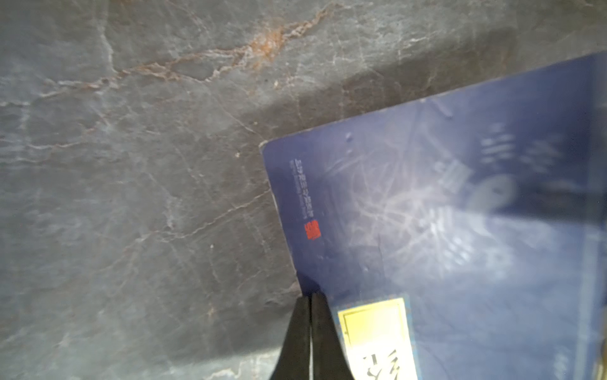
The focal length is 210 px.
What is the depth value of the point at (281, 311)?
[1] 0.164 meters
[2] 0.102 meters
2
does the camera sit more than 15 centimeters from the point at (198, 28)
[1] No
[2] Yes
1
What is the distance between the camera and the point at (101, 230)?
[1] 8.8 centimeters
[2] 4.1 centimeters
1
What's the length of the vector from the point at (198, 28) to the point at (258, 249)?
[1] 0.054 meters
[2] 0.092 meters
2
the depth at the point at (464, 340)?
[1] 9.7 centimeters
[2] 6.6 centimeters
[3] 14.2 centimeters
1
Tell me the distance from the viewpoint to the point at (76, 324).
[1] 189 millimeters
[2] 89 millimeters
2
